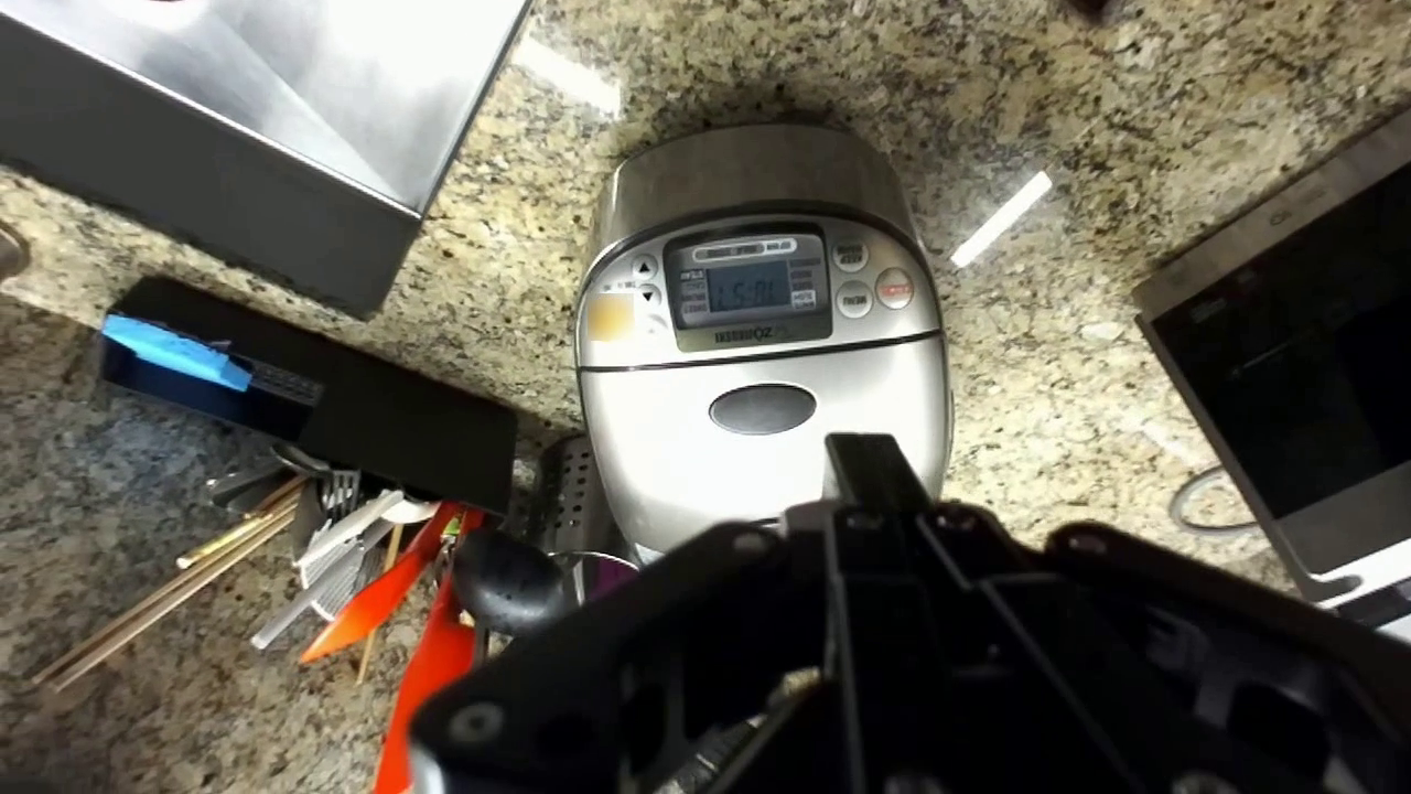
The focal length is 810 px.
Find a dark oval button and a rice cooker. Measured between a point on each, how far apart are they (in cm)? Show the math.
Dark oval button: pixel (766, 409), depth ≈ 44.6 cm
Rice cooker: pixel (762, 340), depth ≈ 42.5 cm
Difference across the image ≈ 3.7 cm
Depth difference = 44.6 − 42.5 = 2.1 cm
Straight-line distance = √(difference across the image² + depth difference²) = √(3.7² + 2.1²) = 4.3 cm
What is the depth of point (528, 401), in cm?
71.4
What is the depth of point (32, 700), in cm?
48.4
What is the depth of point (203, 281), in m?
0.618
